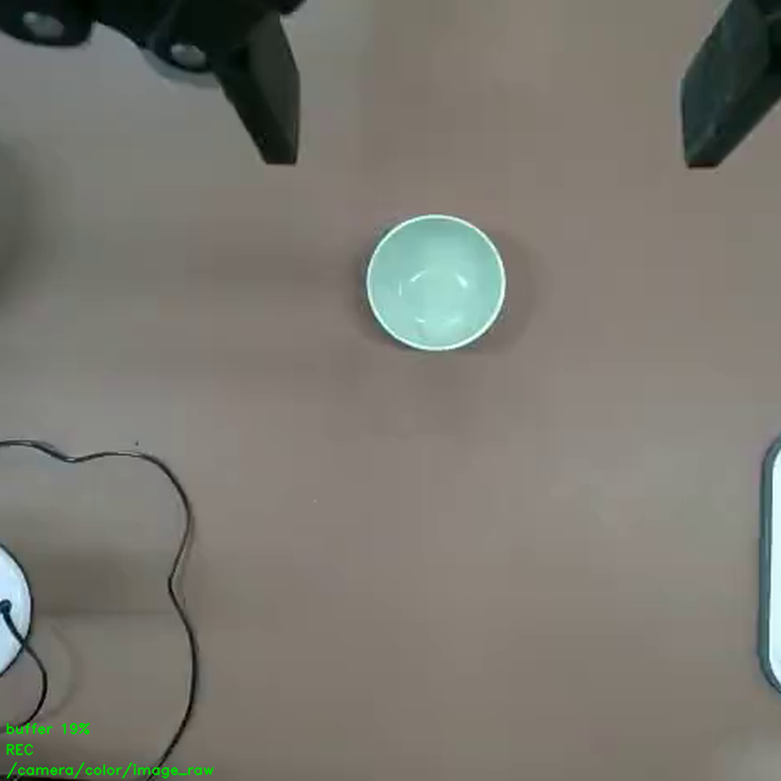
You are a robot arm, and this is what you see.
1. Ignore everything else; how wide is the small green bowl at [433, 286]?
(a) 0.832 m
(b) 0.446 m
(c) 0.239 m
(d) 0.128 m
(d)
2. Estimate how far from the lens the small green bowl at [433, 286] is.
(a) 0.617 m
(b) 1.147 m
(a)
